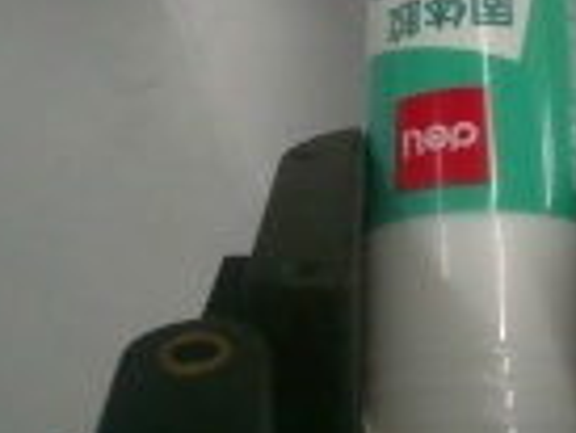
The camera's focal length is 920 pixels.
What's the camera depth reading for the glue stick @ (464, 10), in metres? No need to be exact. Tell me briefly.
Approximately 0.08 meters.
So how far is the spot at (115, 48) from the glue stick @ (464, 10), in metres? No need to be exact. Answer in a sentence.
The distance is about 0.10 meters.
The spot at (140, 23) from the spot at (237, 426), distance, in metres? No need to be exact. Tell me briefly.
approx 0.12 meters
